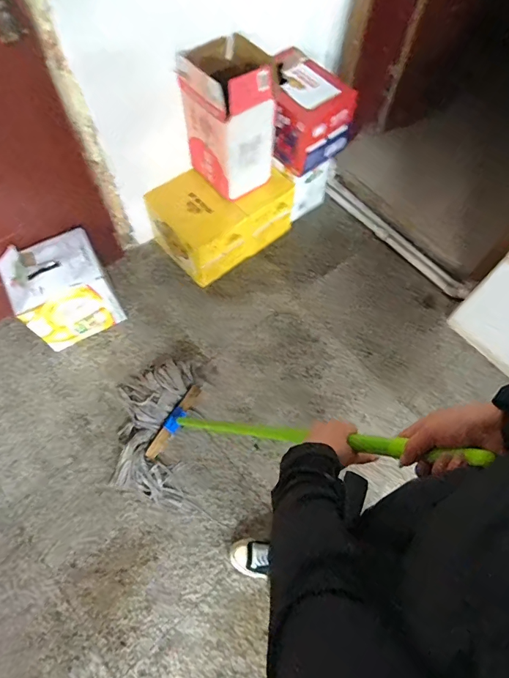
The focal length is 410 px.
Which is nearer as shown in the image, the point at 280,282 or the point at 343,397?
the point at 343,397

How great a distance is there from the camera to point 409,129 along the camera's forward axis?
1985 millimetres

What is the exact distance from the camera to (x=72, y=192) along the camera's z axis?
61.82 inches

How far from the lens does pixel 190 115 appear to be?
54.97 inches

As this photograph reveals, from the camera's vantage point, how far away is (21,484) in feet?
4.420

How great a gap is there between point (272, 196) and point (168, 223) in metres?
0.415

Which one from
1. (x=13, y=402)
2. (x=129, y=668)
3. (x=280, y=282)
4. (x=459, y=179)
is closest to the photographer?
(x=129, y=668)

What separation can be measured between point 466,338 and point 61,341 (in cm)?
154.2

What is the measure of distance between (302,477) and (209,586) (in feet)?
3.275

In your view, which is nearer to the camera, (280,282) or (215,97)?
(215,97)

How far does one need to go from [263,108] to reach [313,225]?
22.92 inches

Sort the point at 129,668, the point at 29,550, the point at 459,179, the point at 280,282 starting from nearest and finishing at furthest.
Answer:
the point at 129,668 < the point at 29,550 < the point at 280,282 < the point at 459,179

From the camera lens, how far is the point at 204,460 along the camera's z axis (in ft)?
4.537

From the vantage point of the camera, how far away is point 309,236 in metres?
1.840

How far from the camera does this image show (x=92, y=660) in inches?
45.20

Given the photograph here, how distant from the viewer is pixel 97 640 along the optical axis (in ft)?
3.819

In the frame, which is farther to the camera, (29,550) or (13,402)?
(13,402)

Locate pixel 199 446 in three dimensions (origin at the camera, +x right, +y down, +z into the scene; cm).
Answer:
(-18.6, 36.5, 140.0)

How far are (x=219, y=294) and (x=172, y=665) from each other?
48.51 inches

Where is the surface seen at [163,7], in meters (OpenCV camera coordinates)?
(-0.333, -1.218, 1.563)

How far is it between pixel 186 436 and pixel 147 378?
0.826 ft

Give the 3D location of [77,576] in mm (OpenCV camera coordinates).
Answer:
(-526, 710, 1231)

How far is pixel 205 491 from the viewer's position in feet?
4.402
